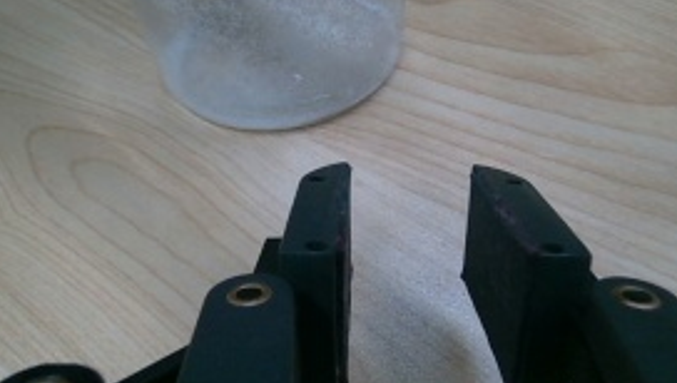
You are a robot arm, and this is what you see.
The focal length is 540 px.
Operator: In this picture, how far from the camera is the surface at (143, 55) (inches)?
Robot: 7.2 in
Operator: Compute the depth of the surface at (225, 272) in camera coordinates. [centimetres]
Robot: 13.2 cm
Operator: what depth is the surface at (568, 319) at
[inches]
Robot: 2.8 in
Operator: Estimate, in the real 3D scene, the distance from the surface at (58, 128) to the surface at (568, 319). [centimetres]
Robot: 15.3 cm
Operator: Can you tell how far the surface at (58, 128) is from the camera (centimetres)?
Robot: 16.6 cm
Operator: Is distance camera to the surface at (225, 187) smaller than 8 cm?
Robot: no
